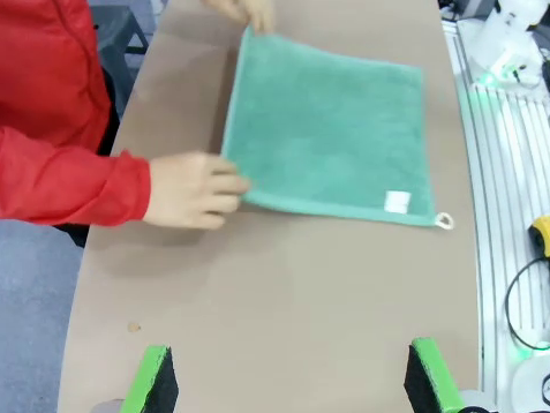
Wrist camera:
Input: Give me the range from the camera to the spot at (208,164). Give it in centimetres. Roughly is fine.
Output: 50 cm
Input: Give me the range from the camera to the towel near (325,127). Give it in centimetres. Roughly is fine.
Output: 68 cm
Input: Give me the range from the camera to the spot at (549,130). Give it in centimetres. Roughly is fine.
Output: 89 cm
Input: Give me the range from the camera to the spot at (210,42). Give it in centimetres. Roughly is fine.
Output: 77 cm
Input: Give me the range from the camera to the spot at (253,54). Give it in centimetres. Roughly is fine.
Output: 73 cm
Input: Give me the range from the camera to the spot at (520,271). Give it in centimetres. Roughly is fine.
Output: 73 cm
